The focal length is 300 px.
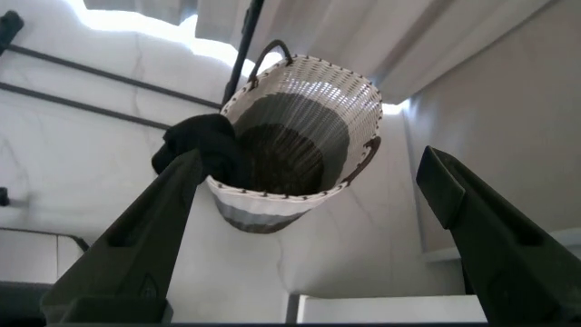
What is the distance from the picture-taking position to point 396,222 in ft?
3.90

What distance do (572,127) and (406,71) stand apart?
0.57m

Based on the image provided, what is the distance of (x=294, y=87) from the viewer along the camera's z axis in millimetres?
823

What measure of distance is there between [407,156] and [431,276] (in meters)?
0.52

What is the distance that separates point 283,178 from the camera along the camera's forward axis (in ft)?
3.33

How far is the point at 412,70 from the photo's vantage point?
1204 millimetres

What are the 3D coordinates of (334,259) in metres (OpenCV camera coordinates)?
(0.160, 0.339, 1.029)

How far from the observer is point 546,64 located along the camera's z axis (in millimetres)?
945

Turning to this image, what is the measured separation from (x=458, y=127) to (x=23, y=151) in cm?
148.5

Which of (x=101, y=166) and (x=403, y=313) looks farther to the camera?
(x=101, y=166)

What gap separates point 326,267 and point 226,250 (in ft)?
1.14

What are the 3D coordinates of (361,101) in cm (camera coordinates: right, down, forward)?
(20.5, -17.4, 82.7)

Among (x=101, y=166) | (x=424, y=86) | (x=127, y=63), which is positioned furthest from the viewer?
(x=424, y=86)

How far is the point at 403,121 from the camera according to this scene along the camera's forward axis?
4.670 ft

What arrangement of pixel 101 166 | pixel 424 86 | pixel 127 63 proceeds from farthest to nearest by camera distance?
pixel 424 86 → pixel 127 63 → pixel 101 166

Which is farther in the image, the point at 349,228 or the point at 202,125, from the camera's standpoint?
the point at 349,228

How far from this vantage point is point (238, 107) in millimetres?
664

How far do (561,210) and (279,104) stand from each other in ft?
2.83

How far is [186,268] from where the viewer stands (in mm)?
850

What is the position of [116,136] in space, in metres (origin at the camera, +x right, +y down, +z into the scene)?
(-0.547, -0.083, 0.923)

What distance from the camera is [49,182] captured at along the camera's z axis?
31.78 inches

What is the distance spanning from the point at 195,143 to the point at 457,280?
1215 mm

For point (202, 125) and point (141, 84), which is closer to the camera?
point (202, 125)
